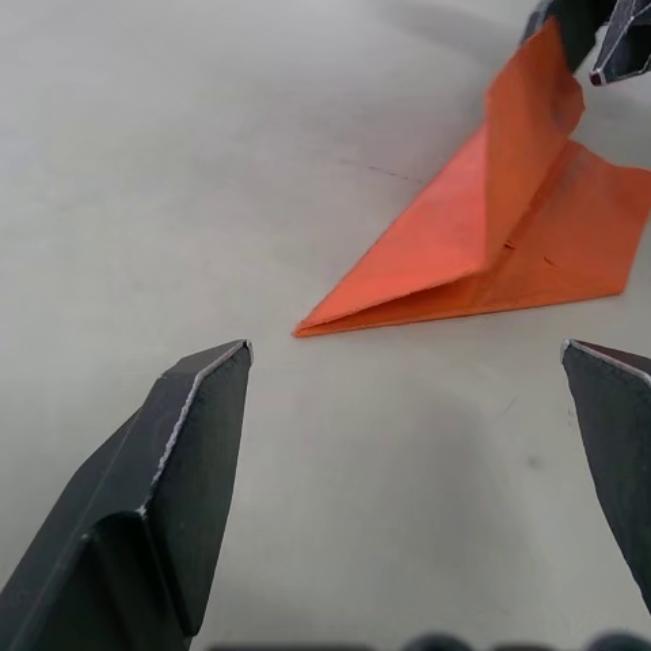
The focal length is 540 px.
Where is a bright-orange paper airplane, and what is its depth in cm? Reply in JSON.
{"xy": [530, 223], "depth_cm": 18.2}
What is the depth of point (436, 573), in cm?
10.9
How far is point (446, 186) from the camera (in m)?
0.173
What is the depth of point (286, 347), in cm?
13.9
